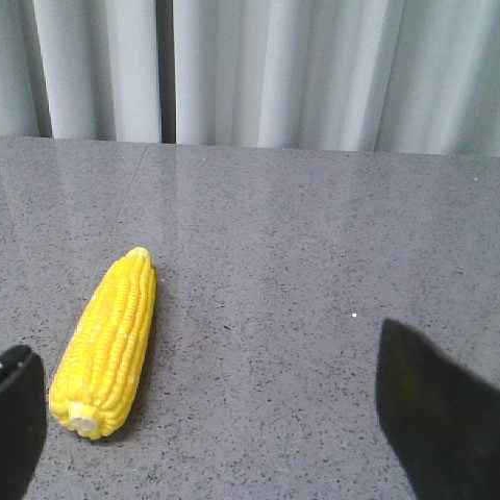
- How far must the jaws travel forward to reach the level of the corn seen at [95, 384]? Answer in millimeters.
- 155 mm.
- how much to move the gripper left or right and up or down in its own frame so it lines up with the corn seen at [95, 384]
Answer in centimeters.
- Left 6.8 cm; down 11.6 cm.
